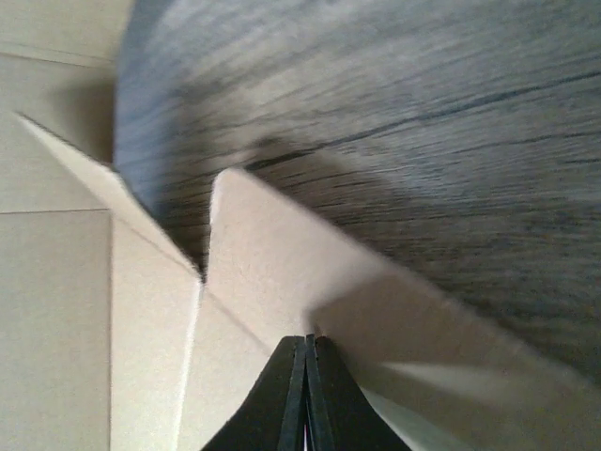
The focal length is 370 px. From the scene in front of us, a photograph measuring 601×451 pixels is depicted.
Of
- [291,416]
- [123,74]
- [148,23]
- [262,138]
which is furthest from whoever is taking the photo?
[123,74]

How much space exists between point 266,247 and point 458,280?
2.18 inches

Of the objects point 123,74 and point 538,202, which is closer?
point 538,202

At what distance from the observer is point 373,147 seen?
83 mm

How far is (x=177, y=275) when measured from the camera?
154mm

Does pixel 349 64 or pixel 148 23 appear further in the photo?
pixel 148 23

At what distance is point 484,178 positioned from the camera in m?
0.069

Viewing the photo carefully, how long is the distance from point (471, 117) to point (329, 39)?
0.039m

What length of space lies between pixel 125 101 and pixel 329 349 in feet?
0.454

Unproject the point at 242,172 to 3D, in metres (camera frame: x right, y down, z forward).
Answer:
(-0.017, -0.017, 0.114)

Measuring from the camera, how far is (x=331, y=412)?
60mm

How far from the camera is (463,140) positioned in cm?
7.0

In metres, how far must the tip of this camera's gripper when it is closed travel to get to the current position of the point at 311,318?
0.011

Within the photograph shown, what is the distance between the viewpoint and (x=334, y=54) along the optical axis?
85 mm

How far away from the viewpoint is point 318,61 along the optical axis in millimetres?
89

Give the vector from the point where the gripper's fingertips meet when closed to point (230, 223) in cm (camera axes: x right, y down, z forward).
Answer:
(-2.4, -3.5, 2.6)

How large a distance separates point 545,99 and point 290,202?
0.062 m

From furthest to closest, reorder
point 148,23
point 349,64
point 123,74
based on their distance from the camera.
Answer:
1. point 123,74
2. point 148,23
3. point 349,64

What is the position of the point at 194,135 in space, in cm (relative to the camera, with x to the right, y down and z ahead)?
(-3.6, -3.1, 12.8)

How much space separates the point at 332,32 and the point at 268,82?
0.024 metres

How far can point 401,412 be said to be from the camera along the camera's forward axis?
87mm

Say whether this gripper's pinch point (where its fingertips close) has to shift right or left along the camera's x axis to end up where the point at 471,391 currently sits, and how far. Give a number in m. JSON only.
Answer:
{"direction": "right", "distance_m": 0.034}

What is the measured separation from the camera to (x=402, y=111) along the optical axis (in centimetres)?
7.7

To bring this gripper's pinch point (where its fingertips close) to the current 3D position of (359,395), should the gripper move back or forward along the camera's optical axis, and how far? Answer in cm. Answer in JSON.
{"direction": "back", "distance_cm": 3.2}

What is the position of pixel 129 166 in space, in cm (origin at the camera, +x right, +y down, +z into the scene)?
(-7.8, -2.7, 16.7)

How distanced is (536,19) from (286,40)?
0.056 m

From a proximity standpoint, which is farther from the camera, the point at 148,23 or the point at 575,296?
the point at 148,23
